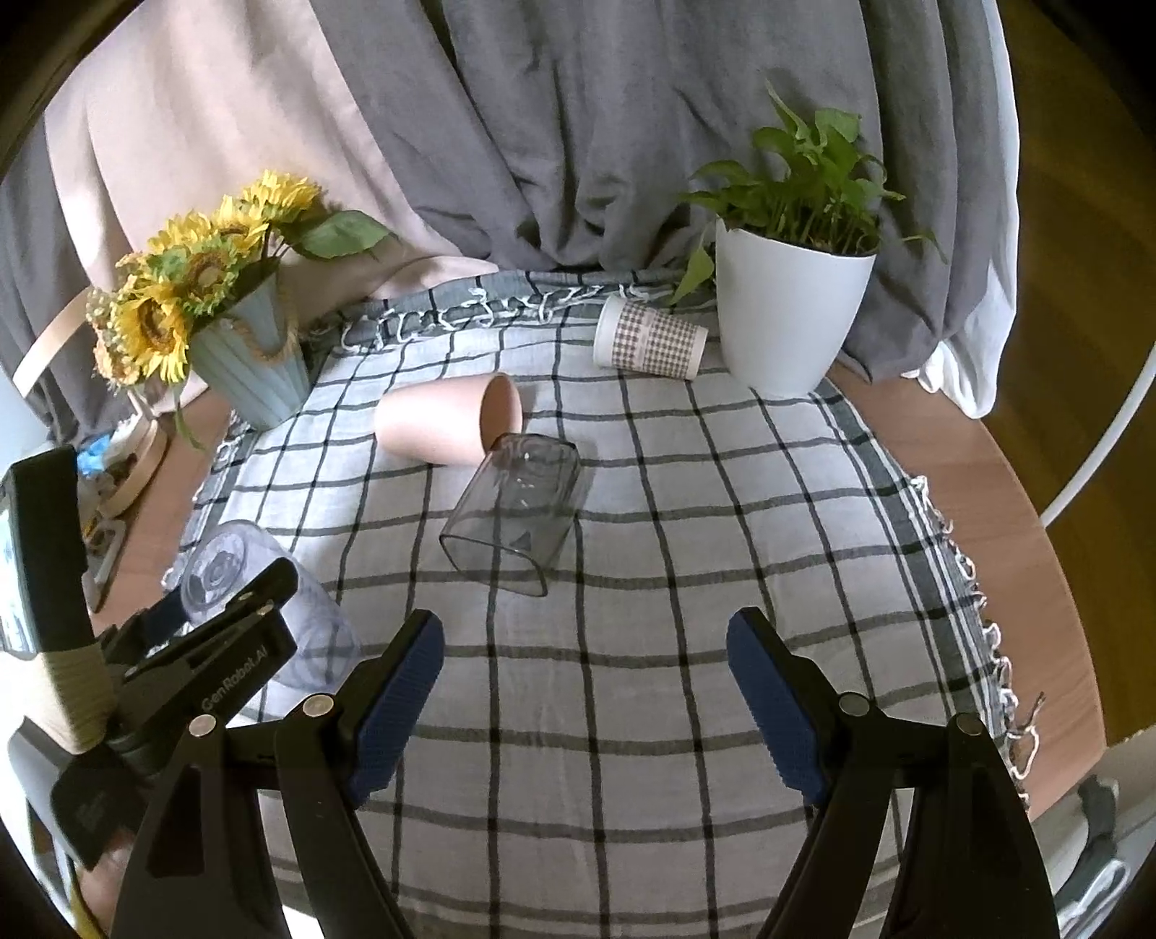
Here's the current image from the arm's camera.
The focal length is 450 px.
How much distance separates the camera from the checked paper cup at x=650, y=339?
36.2 centimetres
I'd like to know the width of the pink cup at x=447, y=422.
6.5 centimetres
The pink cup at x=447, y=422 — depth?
30.2 centimetres
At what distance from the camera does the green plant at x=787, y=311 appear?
30.0 centimetres
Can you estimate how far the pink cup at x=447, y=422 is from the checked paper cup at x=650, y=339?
18.4 centimetres
